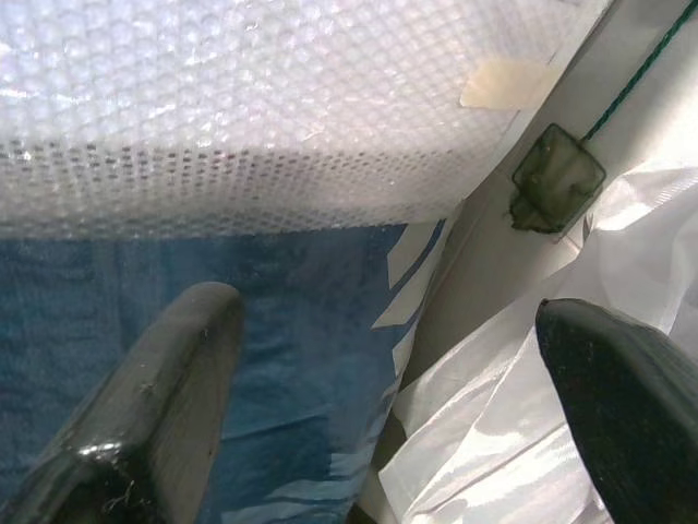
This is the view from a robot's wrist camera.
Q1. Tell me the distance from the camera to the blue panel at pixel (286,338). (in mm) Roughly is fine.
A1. 357

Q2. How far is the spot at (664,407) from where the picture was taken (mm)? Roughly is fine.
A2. 62

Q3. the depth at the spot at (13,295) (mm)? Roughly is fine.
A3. 248

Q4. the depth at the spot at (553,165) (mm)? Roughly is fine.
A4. 434

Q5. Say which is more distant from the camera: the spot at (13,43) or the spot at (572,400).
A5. spot at (13,43)

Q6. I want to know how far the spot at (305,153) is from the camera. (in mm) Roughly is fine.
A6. 248

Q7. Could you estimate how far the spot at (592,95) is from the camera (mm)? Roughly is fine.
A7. 393

